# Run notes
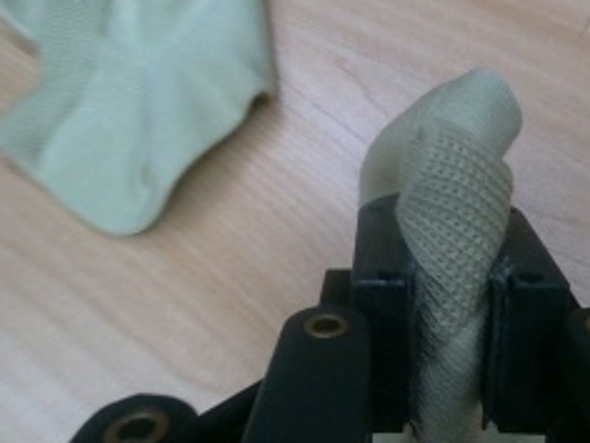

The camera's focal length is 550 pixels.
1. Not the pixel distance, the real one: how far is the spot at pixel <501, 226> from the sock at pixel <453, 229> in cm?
0.8
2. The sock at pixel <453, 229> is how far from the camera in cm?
7.9
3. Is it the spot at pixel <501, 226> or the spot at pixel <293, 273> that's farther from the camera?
spot at pixel <293, 273>
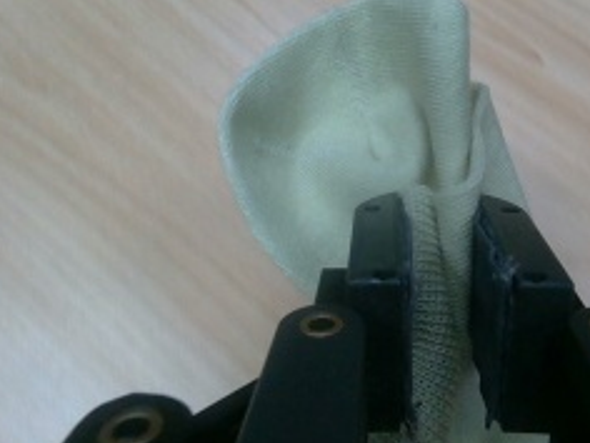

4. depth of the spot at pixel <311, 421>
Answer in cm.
5.7
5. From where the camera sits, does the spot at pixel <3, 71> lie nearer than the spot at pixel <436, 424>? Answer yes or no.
No
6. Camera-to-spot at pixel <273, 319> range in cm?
19.9
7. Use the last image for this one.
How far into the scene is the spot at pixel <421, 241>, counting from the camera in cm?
9.1
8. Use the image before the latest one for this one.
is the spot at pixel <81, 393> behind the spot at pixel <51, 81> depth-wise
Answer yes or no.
No
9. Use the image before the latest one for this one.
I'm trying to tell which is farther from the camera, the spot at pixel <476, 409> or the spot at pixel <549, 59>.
spot at pixel <549, 59>
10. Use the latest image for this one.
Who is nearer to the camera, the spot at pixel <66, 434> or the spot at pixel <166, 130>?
spot at pixel <66, 434>
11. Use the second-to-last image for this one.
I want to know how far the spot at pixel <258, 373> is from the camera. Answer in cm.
13.9
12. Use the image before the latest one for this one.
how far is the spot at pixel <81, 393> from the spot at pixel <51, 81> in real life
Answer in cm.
9.3
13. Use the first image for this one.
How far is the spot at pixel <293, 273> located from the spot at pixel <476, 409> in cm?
7.3
